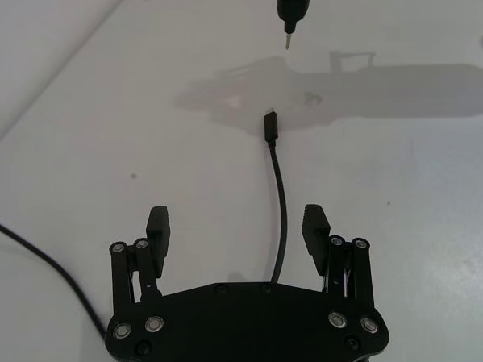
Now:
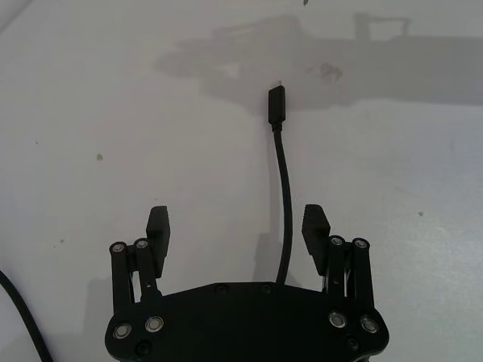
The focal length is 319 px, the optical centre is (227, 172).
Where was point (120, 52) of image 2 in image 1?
[143, 93]
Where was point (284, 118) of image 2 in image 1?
[277, 137]
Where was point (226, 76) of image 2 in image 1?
[229, 108]
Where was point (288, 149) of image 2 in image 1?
[281, 161]
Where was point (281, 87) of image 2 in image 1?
[274, 113]
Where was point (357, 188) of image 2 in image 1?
[338, 187]
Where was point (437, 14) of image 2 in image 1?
[396, 48]
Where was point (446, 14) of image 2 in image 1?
[403, 48]
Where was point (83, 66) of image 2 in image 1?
[114, 106]
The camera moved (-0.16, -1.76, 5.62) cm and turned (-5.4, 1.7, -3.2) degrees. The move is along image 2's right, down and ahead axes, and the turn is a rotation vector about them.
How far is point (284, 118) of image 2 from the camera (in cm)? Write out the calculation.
In image 1: (277, 137)
Lens distortion: small
Corrected for the turn = (277, 137) rotated by (5.4, -1.7, 3.2) degrees = (271, 109)
Shift in x = 271 - 284 = -13 px
Pixels from centre = 271 - 227 = 44 px
Depth = (focal length × move right - pixels from centre × move ahead) / shift = (319 × (-0.16) - 44 × 5.62) / (-13) = (-51.04 - 247.28) / (-13) = -298.32 / (-13) = 22.9 cm
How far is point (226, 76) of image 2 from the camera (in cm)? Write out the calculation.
In image 1: (229, 108)
Lens distortion: small
Corrected for the turn = (229, 108) rotated by (5.4, -1.7, 3.2) degrees = (224, 76)
Shift in x = 224 - 226 = -2 px, too small to triangulate
Depth ≈ 25.1 cm
